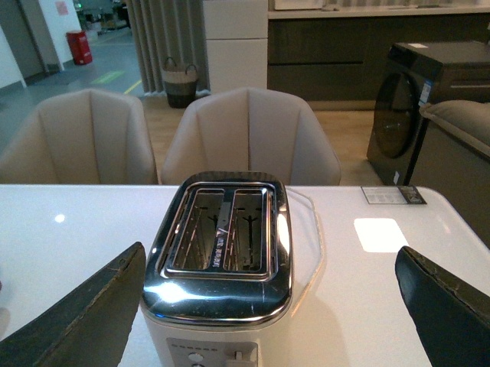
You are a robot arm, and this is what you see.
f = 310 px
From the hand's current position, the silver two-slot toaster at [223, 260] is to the left.
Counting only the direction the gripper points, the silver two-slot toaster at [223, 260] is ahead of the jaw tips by 0.153m.
